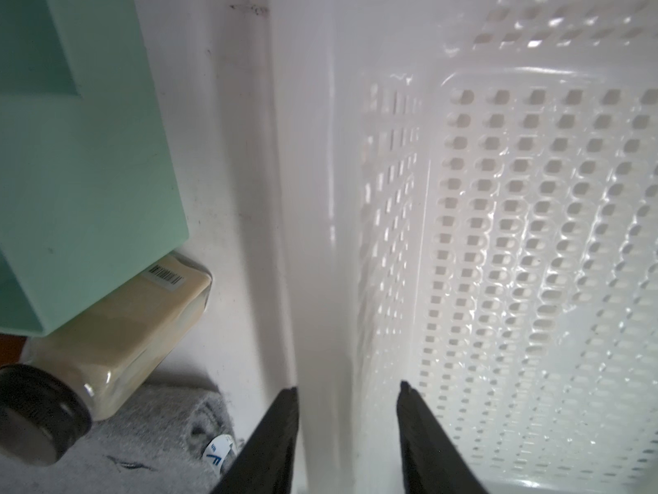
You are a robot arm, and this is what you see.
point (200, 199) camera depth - 18.1 cm
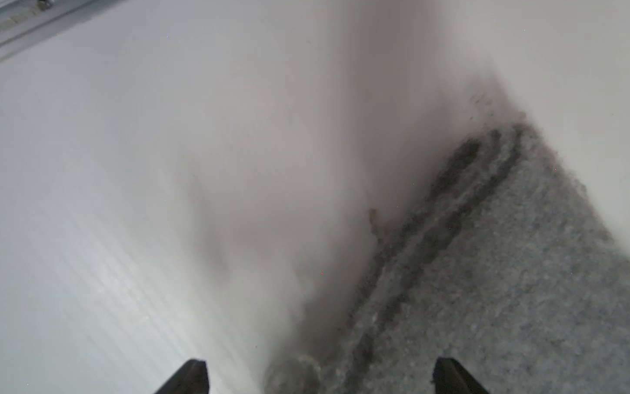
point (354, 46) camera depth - 13.1 cm
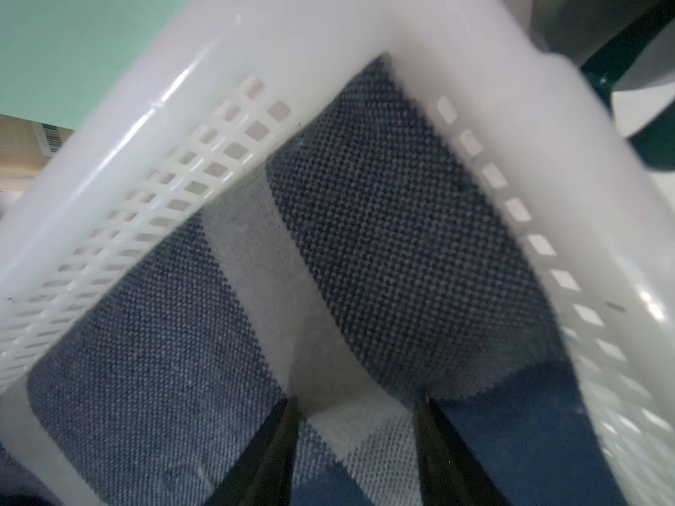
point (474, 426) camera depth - 9.5 cm
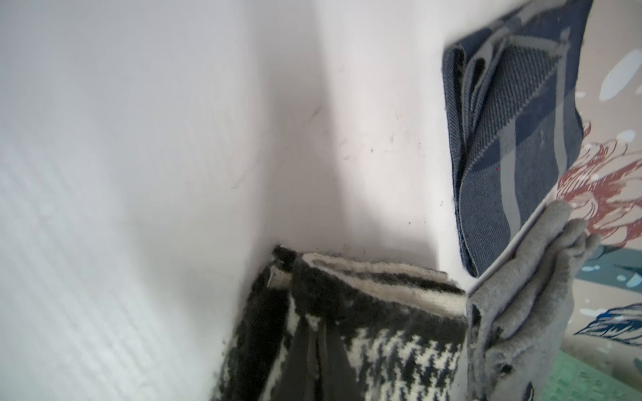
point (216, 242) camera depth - 11.1 cm
